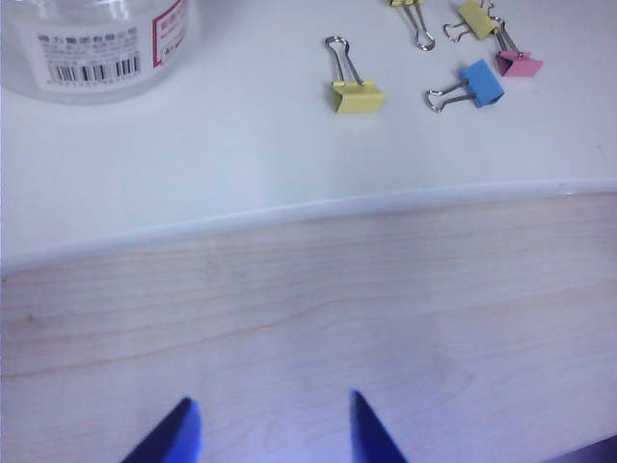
> aim check on the yellow binder clip at (361, 95), tolerance 2 centimetres
No.
> If the gripper were to line up with the pink binder clip at (515, 63), would it shift left or right? Use a full sentence.
From the hand's current position, the pink binder clip at (515, 63) is to the right.
> Work out how far the gripper fingertips are from the blue binder clip at (478, 79). Report lengths in centimeters. Use a full sentence.
The Euclidean distance from the gripper fingertips to the blue binder clip at (478, 79) is 23.3 centimetres.
> fingertips to the pink binder clip at (515, 63), forward component along the gripper's axis only (centimeters)? Use a full sentence.
In the pointing direction, the distance still to close between the jaws and the pink binder clip at (515, 63) is 22.5 centimetres.
> wrist view, how much up or down to line the jaws with the pink binder clip at (515, 63) (centimeters)? Use a full sentence.
From the hand camera's perspective, the pink binder clip at (515, 63) is offset from the gripper centerline by 3.9 centimetres up.
